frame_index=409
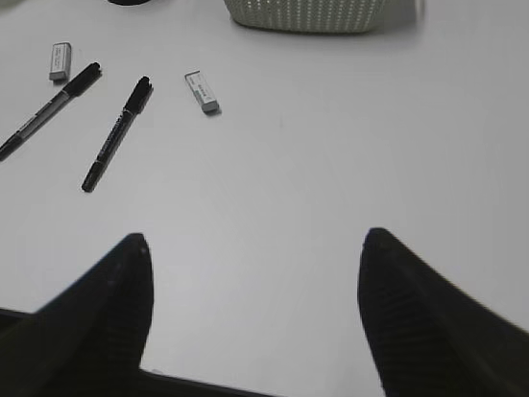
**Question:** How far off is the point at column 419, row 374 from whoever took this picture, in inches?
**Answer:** 3.4 inches

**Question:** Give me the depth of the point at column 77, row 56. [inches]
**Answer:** 19.7 inches

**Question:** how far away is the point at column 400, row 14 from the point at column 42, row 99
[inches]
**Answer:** 15.7 inches

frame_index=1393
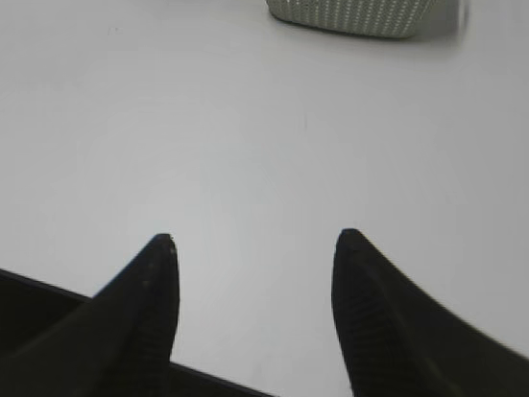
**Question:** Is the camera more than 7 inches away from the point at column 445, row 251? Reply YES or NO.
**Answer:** YES

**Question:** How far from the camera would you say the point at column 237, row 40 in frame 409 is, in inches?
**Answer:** 20.2 inches

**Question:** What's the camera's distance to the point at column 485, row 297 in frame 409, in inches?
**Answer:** 13.7 inches

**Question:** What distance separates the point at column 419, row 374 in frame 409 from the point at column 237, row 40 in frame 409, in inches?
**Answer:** 18.7 inches

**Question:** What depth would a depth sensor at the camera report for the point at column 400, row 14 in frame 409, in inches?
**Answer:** 20.9 inches

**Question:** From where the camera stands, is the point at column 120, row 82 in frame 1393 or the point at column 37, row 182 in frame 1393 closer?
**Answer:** the point at column 37, row 182 in frame 1393

